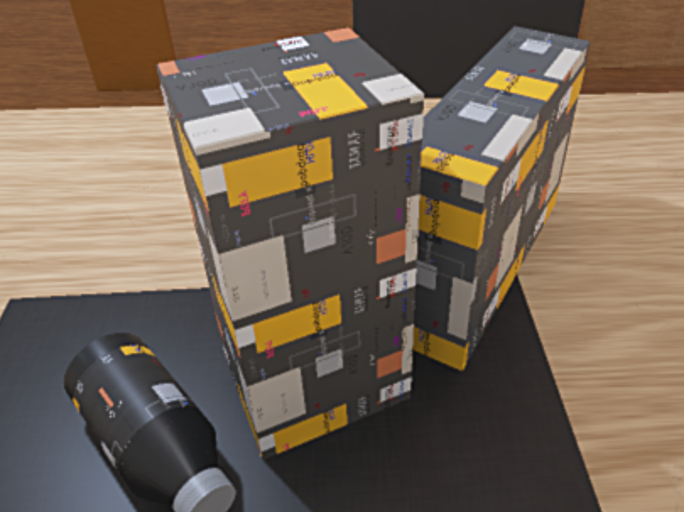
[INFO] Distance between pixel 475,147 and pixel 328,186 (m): 0.12
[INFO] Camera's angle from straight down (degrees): 48
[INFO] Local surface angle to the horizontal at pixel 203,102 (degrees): 0
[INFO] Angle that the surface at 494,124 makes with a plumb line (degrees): 90
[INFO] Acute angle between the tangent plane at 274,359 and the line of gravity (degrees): 0
